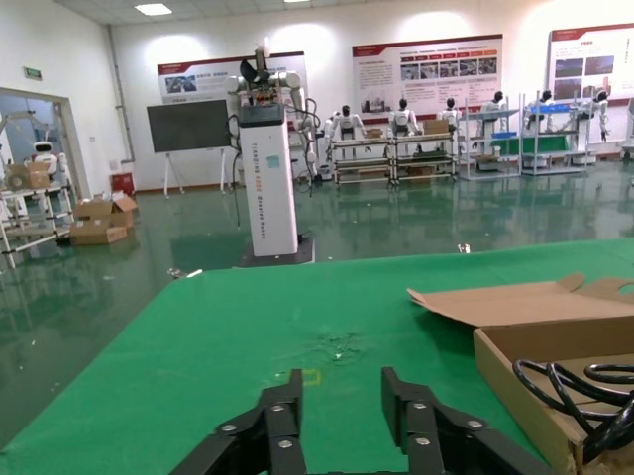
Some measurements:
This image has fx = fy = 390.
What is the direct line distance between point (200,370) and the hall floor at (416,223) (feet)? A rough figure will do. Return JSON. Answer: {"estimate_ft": 12}
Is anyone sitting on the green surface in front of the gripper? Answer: No, nobody is sitting on it.
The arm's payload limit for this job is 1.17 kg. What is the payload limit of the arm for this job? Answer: 1.17 kg
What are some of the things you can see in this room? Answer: Gripper jaws, a cardboard box, black cable, robots, racks, wall posters and a dark screen
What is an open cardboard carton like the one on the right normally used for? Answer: It is normally used for packing, storing or shipping items.
